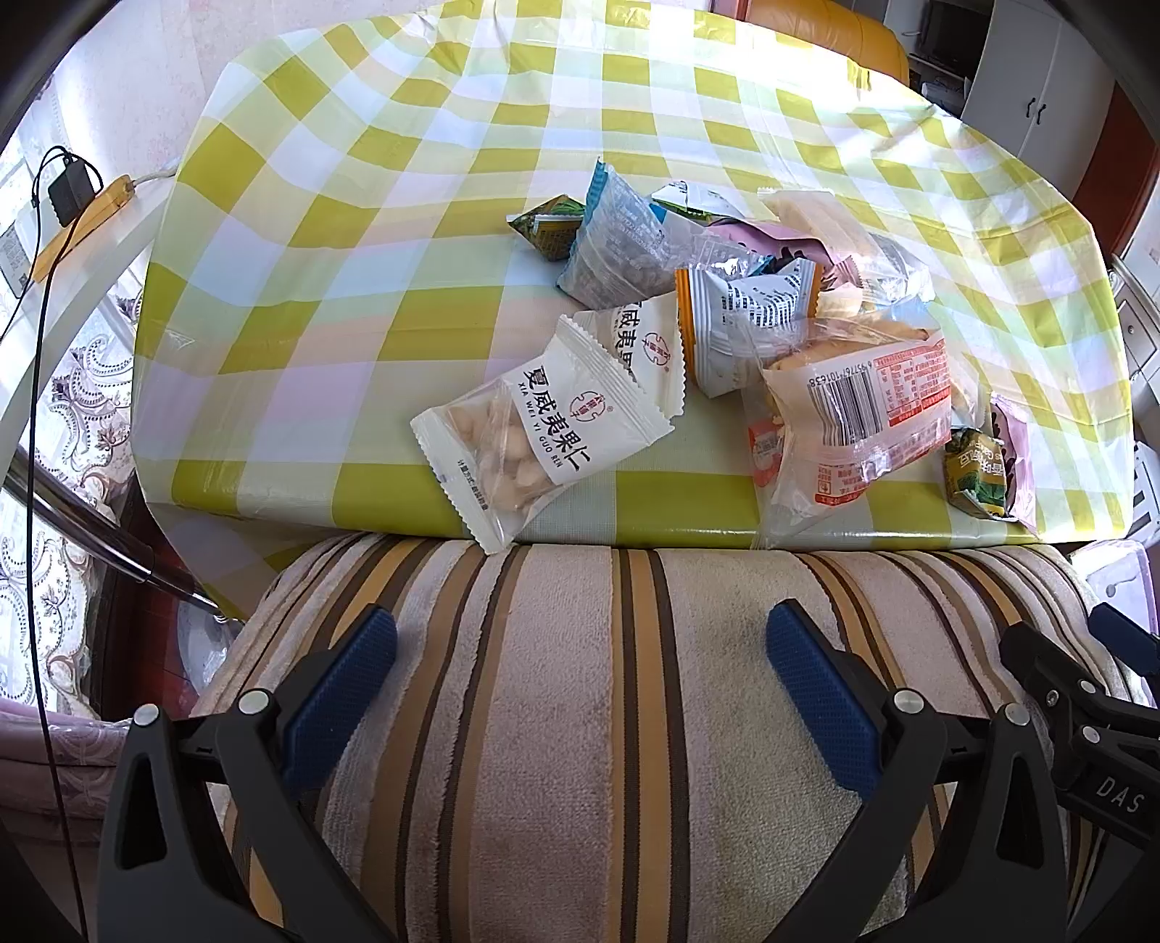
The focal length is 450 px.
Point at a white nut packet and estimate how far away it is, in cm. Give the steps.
Location: (562, 417)
Endpoints: (446, 492), (623, 368)
Apparent size = sqrt((623 - 446)^2 + (492 - 368)^2) = 216 px
True size: about 7.7 cm
Distance = focal length * true size / apparent size = 450 * 7.7 / 216 = 16.0 cm
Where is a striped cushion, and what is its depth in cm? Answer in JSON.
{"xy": [581, 751], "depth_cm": 8.2}
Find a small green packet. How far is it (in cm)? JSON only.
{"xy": [549, 227], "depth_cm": 20.2}
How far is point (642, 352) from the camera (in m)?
0.154
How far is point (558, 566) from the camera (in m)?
0.134
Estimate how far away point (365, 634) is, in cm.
9.2
